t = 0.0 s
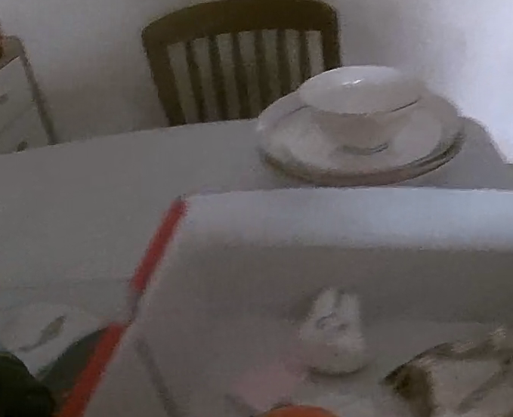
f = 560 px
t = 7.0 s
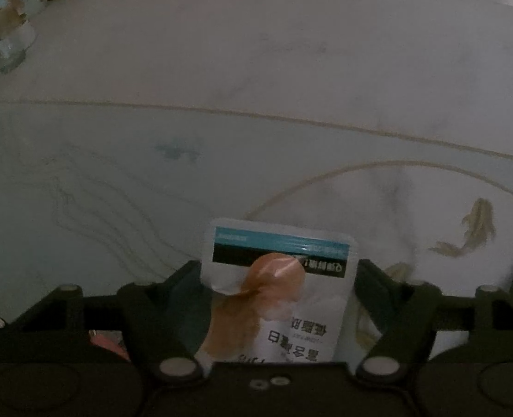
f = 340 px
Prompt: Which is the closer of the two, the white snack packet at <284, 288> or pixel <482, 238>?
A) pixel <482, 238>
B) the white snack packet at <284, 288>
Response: B)

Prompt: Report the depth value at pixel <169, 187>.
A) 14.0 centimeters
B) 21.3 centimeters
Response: B)

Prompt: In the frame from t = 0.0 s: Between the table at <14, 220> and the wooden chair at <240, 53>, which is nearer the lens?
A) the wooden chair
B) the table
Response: B)

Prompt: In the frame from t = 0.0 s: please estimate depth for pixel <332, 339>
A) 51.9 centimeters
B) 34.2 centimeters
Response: B)

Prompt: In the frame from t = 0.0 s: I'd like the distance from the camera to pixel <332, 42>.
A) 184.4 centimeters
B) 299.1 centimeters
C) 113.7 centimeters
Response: C)

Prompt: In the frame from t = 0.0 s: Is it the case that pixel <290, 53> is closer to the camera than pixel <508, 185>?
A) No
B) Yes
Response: A)

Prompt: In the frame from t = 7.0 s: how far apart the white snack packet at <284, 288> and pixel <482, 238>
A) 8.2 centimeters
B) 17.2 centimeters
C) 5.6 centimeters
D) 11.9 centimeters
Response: D)

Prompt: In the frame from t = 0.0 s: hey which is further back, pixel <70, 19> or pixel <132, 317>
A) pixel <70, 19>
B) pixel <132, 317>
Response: A)

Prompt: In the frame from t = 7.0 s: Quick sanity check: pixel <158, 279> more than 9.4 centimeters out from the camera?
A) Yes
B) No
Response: A)

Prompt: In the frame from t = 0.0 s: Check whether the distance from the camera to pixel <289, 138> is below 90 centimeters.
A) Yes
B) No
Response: A)

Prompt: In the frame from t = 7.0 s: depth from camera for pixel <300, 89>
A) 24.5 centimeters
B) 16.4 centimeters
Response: A)

